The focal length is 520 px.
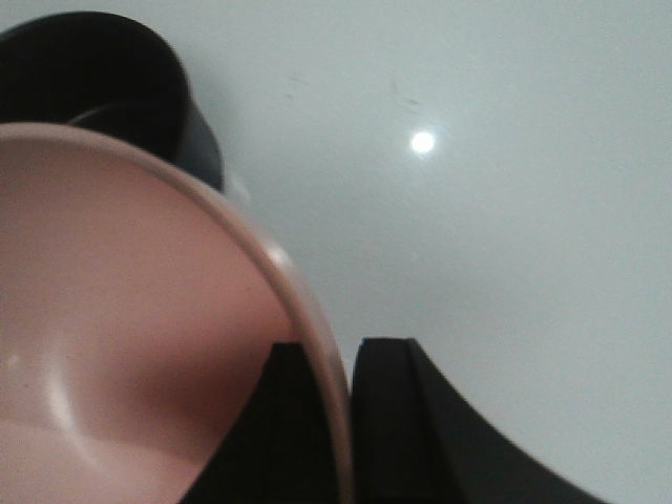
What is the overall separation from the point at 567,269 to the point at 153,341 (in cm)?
25.6

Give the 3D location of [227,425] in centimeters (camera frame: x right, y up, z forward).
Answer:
(-3.2, -5.6, 15.8)

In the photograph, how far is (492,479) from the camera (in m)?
0.07

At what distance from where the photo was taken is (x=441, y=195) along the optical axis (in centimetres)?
34.5

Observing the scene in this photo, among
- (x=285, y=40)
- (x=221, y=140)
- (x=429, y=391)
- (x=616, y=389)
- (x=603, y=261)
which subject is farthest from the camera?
(x=285, y=40)

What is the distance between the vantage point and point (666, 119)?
34.8 cm

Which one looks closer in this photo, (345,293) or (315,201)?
(345,293)

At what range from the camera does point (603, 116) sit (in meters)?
0.35

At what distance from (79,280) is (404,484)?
116mm

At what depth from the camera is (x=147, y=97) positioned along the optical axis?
38.3 centimetres

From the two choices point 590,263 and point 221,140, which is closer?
point 590,263

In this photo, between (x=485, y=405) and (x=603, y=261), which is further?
(x=603, y=261)

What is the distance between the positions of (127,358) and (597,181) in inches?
11.99

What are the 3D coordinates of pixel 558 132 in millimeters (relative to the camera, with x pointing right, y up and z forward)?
(153, 73, 353)

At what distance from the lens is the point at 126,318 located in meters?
0.16

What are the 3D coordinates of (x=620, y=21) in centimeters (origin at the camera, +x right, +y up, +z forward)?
(20.9, 15.9, 37.9)

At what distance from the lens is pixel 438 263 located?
32.7 cm

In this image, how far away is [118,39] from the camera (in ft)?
1.09

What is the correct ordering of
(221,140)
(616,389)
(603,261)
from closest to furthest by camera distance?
1. (616,389)
2. (603,261)
3. (221,140)

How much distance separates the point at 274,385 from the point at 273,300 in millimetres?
45

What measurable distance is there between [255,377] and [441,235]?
0.21 metres

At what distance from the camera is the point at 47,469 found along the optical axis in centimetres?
15.2

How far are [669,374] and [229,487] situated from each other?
11.88 inches
